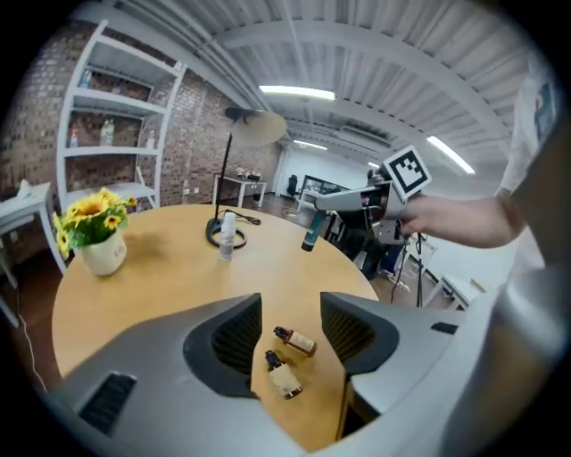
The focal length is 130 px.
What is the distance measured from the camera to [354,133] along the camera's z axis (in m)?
3.008

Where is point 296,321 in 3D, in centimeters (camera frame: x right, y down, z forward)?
(1.7, 21.0, 25.5)

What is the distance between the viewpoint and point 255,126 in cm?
33.8

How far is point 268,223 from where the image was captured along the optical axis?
0.739m

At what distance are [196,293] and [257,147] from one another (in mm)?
4617

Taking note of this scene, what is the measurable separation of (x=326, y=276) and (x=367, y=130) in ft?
14.137

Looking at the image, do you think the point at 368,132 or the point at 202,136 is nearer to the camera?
the point at 202,136

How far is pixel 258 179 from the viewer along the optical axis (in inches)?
121.09

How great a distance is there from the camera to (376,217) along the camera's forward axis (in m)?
0.208

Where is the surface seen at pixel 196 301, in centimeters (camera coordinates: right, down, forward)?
(-19.1, 15.8, 22.5)

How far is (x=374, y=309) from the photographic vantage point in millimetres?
63

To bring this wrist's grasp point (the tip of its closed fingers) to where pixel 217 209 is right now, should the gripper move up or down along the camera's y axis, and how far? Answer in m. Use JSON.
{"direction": "up", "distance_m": 0.120}

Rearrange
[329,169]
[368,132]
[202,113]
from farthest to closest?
[329,169] → [368,132] → [202,113]

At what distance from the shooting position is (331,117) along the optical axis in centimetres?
298.8

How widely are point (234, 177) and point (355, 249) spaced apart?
9.107ft

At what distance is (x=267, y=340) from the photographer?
0.660 feet

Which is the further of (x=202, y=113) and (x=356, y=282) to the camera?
(x=202, y=113)

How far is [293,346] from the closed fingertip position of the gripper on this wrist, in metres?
0.194

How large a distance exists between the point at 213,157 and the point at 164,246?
2876 millimetres

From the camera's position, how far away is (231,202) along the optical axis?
342.0cm

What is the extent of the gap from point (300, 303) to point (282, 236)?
367 millimetres

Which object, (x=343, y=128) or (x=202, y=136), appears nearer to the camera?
(x=202, y=136)

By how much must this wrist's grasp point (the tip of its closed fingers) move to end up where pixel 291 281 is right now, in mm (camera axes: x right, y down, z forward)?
(0, 110, 262)

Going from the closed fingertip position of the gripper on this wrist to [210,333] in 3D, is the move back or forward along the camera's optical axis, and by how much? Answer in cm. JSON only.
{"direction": "back", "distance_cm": 5.7}

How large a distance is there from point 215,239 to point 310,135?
5.242 m

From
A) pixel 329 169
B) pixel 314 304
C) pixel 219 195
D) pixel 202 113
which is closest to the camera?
pixel 314 304

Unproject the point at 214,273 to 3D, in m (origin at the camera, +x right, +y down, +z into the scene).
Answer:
(-0.192, 0.125, 0.312)
